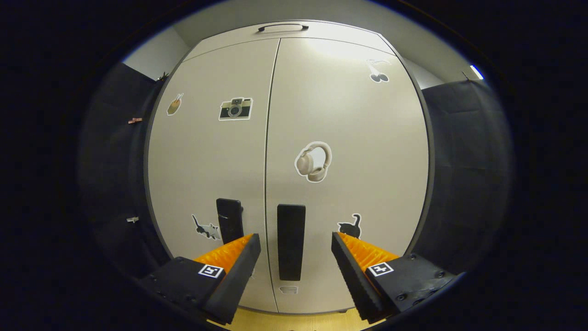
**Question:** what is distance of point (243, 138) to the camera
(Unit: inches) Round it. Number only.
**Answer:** 7

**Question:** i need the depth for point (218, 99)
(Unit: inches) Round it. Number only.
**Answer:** 7

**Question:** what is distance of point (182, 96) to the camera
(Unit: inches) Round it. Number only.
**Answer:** 7

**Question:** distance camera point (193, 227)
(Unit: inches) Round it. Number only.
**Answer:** 7

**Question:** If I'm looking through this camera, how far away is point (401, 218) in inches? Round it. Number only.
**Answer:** 7

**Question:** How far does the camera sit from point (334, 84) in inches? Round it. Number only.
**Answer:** 7

